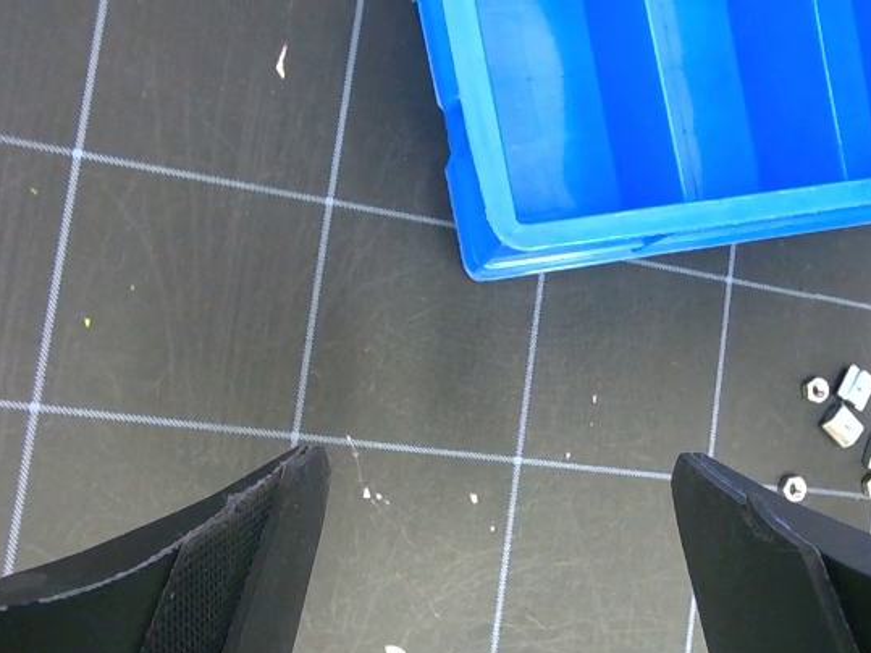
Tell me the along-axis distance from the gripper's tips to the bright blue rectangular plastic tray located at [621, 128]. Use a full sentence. The approach depth from the fingertips to the bright blue rectangular plastic tray located at [621, 128] is about 212 millimeters.
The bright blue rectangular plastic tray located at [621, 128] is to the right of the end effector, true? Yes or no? Yes
